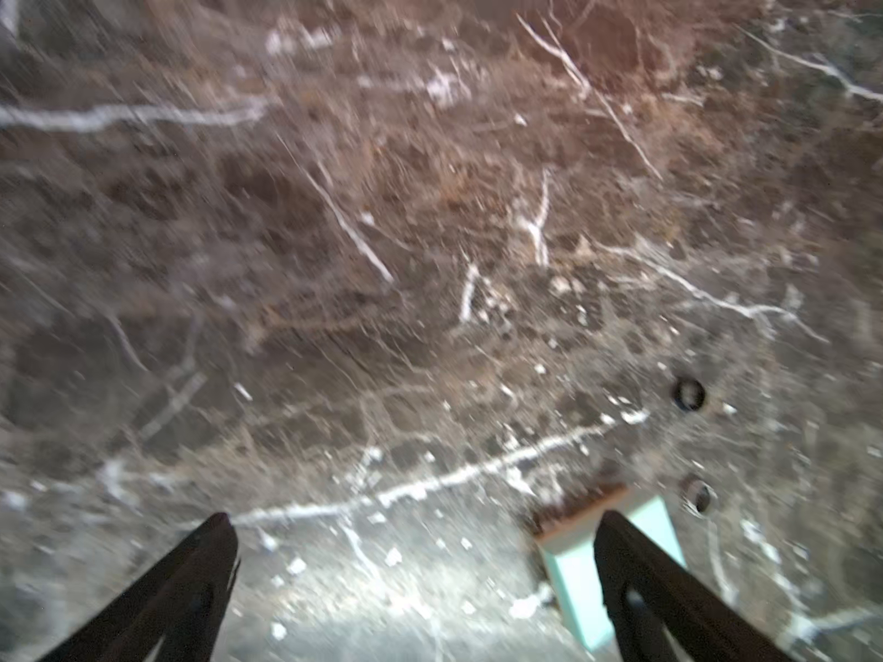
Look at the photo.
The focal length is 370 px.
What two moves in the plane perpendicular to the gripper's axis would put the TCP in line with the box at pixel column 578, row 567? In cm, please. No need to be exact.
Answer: 10 cm to the right, then 14 cm down
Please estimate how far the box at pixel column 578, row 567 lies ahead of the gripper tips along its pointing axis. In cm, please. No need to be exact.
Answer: 8 cm
